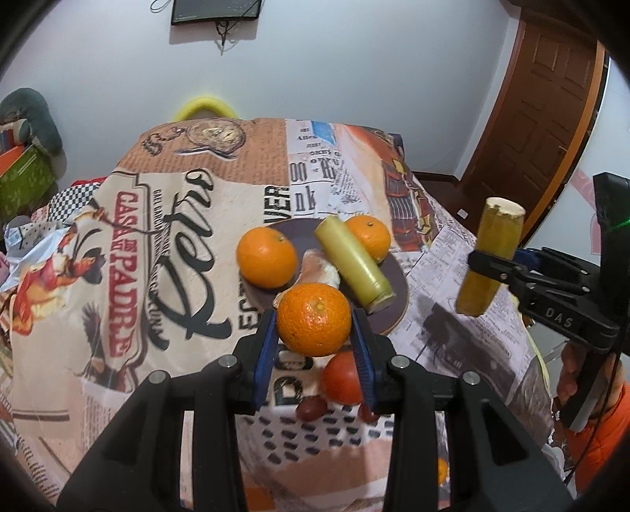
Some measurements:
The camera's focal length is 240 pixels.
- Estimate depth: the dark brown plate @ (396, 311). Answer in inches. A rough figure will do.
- 10 in
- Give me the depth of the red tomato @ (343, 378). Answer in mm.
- 170 mm
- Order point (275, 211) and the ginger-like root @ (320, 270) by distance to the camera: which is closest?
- the ginger-like root @ (320, 270)
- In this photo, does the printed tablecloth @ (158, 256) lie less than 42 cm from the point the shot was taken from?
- yes
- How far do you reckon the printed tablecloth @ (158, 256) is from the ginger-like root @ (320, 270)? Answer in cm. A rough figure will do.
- 19 cm
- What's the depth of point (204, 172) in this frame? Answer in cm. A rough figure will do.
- 34 cm
